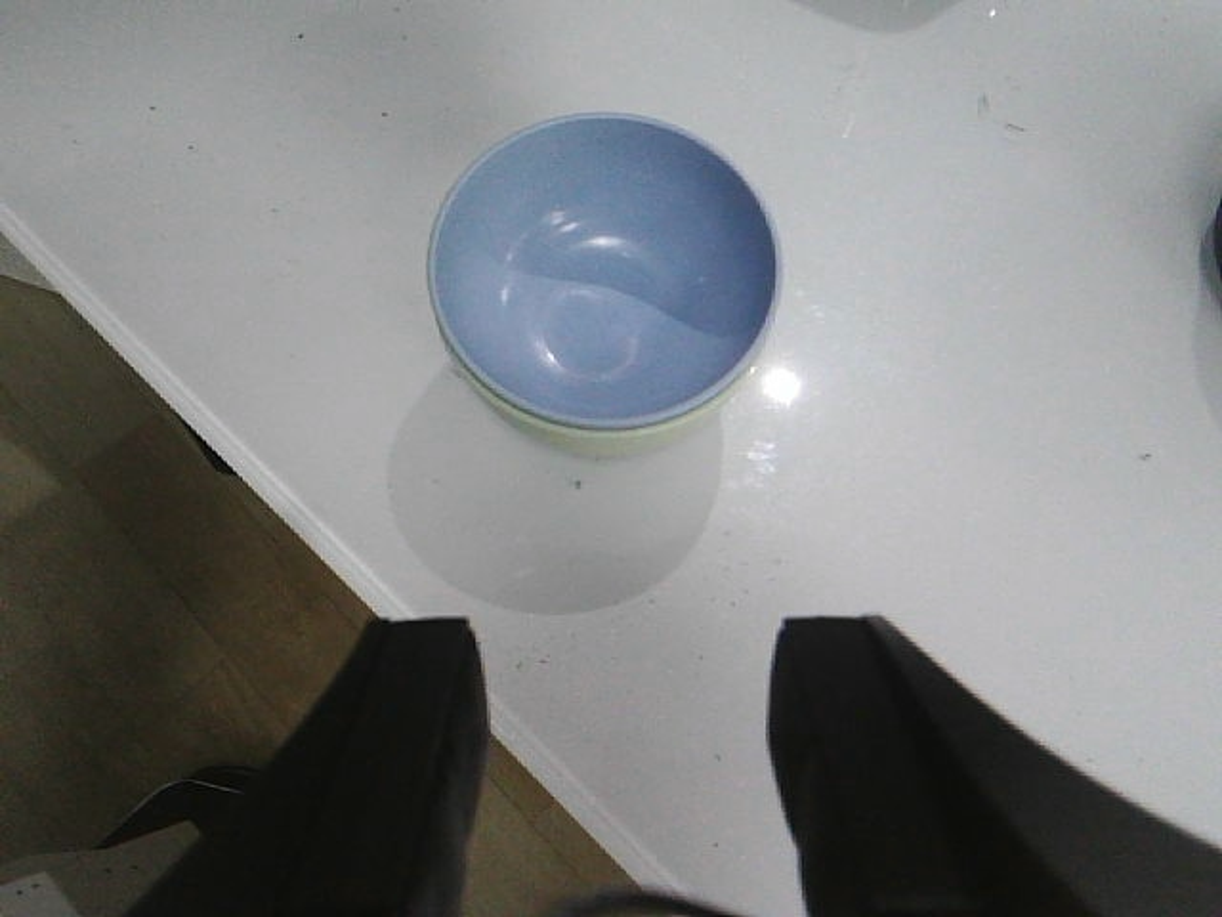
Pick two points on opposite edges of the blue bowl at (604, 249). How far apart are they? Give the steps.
Physical size ≈ 13.1 cm
Edges: (430, 273), (776, 273)
Size in the image = 776 - 430 = 346 px
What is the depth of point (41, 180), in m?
0.460
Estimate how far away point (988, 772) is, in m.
0.080
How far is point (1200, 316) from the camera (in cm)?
44.2
